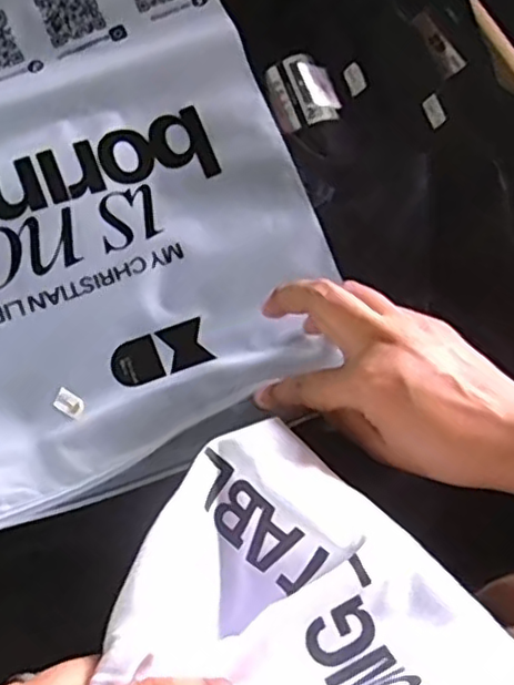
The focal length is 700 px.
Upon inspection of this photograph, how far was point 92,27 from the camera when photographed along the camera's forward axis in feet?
1.530

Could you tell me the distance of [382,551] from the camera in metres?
0.300

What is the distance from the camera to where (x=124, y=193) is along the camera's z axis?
0.437 meters

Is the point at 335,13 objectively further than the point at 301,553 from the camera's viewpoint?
Yes

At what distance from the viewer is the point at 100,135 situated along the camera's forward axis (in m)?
0.441

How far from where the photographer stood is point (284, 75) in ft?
1.519

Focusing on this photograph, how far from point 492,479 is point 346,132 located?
243mm

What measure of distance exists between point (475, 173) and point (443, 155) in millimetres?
24

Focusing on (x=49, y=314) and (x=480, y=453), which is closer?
(x=480, y=453)

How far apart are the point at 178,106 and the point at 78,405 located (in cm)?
20.2

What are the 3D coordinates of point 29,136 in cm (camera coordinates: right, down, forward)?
(-14.2, -12.7, 43.7)

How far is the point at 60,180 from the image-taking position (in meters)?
0.431

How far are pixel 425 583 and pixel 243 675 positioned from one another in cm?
8.6

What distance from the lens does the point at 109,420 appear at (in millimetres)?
387

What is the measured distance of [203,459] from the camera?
1.100 feet

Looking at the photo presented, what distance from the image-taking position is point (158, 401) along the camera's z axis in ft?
1.291

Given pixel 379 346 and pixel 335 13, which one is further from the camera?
pixel 335 13

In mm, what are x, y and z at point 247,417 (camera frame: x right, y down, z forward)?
(-6, 44, 400)

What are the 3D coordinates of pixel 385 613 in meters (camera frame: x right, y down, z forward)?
(0.054, 0.114, 0.288)

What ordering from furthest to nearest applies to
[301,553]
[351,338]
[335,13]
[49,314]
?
[335,13]
[49,314]
[351,338]
[301,553]

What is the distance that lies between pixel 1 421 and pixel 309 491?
0.180 meters

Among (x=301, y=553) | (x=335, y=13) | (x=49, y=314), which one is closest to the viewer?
(x=301, y=553)

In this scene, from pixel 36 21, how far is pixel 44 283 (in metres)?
0.182
